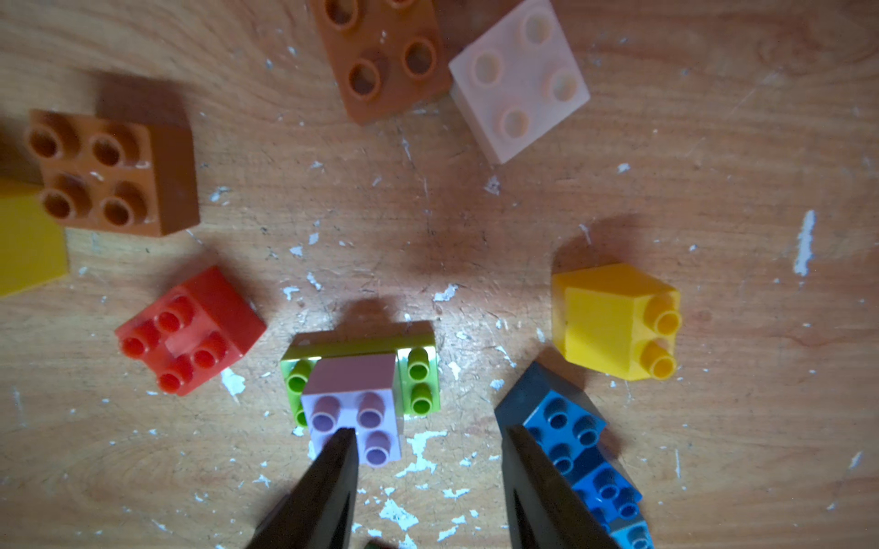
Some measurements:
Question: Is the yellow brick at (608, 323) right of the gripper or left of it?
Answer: right

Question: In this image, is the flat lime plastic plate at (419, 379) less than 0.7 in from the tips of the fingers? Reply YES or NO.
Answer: NO

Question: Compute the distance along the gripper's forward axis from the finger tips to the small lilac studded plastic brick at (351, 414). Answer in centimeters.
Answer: 1.2 cm

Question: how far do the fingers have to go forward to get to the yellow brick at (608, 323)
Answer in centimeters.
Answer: 3.0 cm

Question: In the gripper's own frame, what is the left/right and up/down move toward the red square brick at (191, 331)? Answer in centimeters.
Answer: left: 8.5 cm and up: 2.0 cm

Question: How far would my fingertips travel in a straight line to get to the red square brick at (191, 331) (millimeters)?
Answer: 91 mm

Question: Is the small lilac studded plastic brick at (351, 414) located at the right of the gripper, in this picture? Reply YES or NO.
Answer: NO

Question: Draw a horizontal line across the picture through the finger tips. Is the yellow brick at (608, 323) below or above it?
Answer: above

